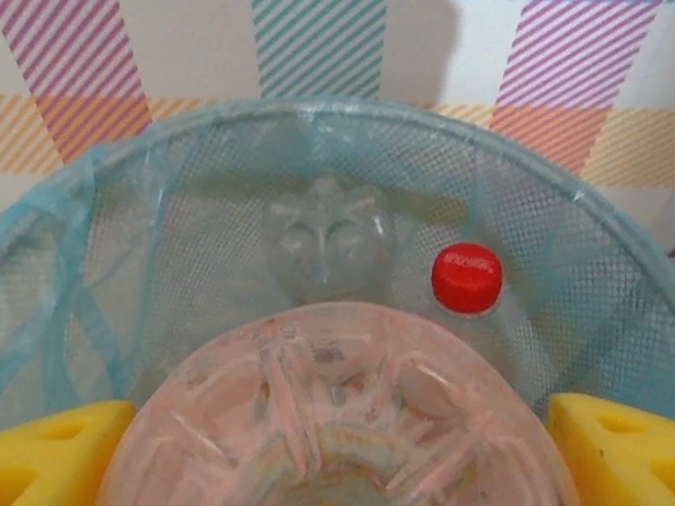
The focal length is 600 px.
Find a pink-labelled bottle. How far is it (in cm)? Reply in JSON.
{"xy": [331, 432], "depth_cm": 7.8}
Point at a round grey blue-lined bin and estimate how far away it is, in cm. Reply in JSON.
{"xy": [67, 304], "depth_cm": 22.3}
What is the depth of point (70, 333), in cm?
22.0
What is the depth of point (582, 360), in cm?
25.6
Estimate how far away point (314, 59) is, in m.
0.417
